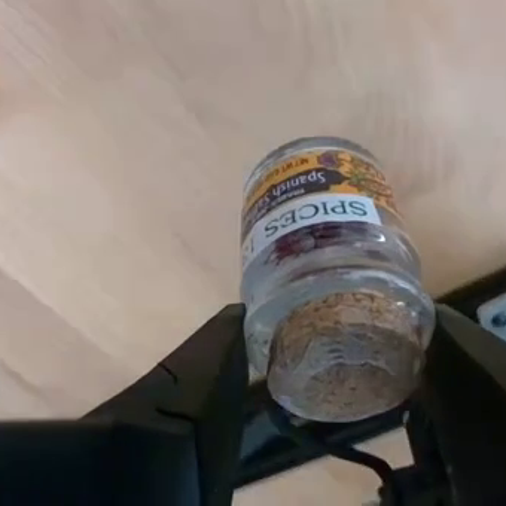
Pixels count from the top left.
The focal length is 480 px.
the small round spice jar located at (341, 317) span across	3.4 cm
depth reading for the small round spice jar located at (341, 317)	8.2 cm
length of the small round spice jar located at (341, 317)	6.4 cm
